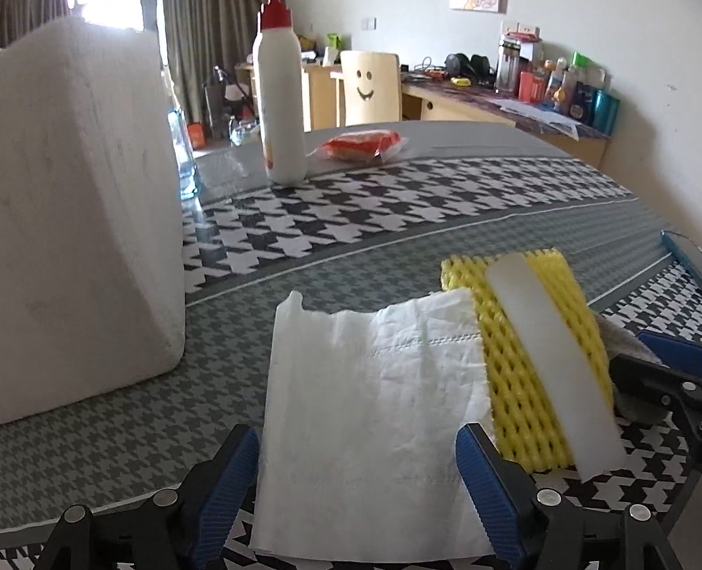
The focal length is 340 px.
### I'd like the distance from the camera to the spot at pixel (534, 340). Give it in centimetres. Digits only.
12.7

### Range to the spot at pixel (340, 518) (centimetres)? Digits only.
9.8

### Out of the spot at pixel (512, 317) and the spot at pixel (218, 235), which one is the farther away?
spot at pixel (218, 235)

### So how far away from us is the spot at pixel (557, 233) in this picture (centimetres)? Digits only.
25.1

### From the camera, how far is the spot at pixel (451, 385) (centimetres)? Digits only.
12.6

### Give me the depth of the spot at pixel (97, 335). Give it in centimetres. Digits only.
11.5

